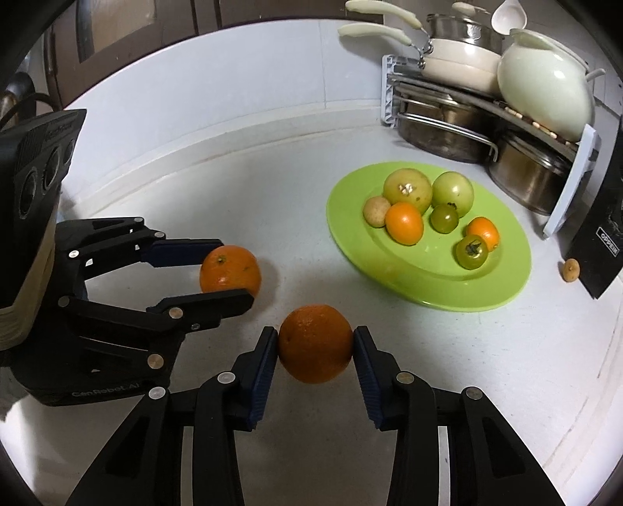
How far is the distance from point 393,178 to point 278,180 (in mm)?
161

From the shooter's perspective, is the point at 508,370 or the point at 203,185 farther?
the point at 203,185

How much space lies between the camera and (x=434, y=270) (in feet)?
0.607

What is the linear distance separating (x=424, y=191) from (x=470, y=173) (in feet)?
0.687

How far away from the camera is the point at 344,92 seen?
39.0 cm

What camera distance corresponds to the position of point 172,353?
8.5 cm

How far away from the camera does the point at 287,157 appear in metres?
0.353

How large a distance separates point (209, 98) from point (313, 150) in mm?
217

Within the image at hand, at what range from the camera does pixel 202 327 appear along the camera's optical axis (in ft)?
0.356

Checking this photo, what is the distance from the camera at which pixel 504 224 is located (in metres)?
0.205

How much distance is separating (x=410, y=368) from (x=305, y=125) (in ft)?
1.453

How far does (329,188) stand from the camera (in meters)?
0.282

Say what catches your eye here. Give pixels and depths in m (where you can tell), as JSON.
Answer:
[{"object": "green plate", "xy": [486, 288], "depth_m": 0.157}, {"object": "small brown fruit", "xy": [571, 269]}]

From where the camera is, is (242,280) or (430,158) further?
(430,158)

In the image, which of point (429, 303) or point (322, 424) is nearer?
point (322, 424)

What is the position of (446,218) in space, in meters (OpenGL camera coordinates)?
(0.124, 0.046, -0.200)

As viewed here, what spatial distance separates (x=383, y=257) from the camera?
189 mm

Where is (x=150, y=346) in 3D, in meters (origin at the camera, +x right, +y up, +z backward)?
(-0.070, -0.034, -0.080)
